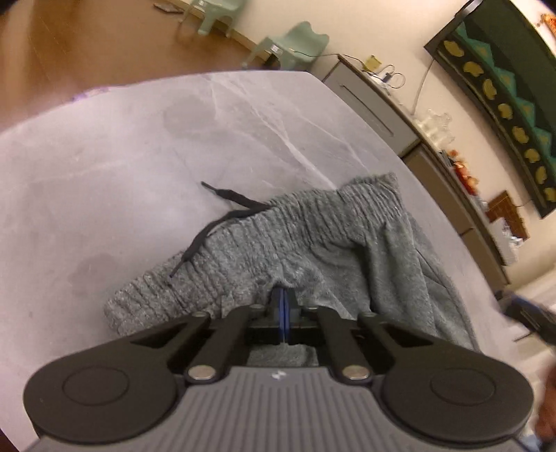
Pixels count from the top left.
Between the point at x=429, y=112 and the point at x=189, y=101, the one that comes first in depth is the point at x=189, y=101.
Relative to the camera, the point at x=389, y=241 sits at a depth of 7.3 inches.
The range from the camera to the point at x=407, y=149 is 47.8 inches.
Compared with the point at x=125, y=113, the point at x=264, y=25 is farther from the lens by 50.0 inches.
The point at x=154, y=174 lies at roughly 6.5 inches from the camera.
